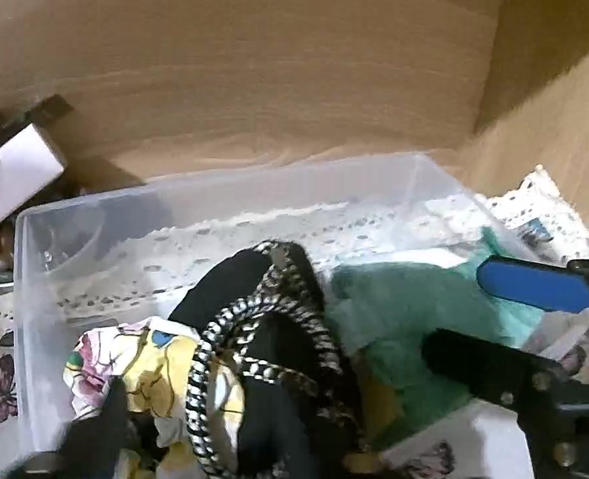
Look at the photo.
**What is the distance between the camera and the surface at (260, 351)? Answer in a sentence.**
That's 13.7 centimeters.

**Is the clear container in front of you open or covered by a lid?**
The clear container is open, with no lid on it.

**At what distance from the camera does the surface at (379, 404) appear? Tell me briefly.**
Looks like 14.2 centimeters.

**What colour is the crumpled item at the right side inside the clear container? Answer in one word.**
Green

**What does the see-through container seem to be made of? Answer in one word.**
Plastic

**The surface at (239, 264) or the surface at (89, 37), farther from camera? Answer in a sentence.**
I'd go with the surface at (89, 37).

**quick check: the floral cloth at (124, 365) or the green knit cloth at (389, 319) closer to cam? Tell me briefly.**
The floral cloth, by the look of it.

